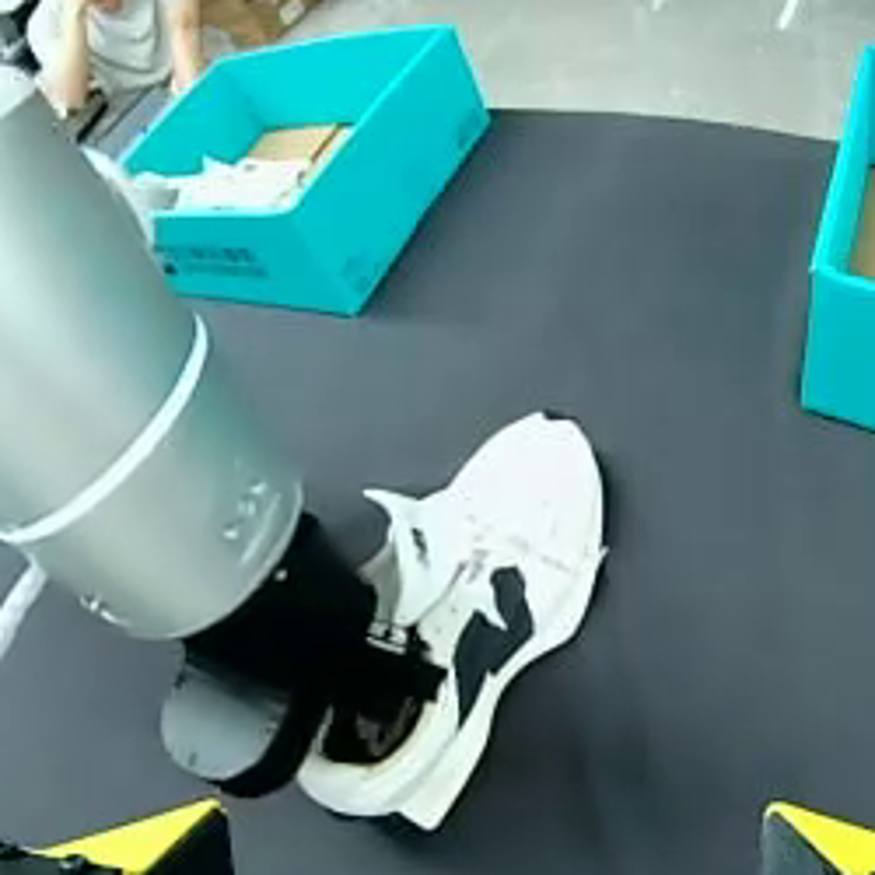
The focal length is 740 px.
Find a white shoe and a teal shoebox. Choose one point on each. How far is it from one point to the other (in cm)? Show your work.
White shoe: pixel (488, 565), depth ≈ 46.9 cm
Teal shoebox: pixel (400, 92), depth ≈ 58.3 cm
Gap in the image plane ≈ 44.1 cm
Depth gap = 58.3 - 46.9 = 11.4 cm
Distance = √(gap in the image plane² + depth gap²) = √(44.1² + 11.4²) = 45.5 cm
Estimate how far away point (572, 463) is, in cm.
47.5
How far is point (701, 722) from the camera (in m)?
0.429
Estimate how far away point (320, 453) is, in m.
0.597
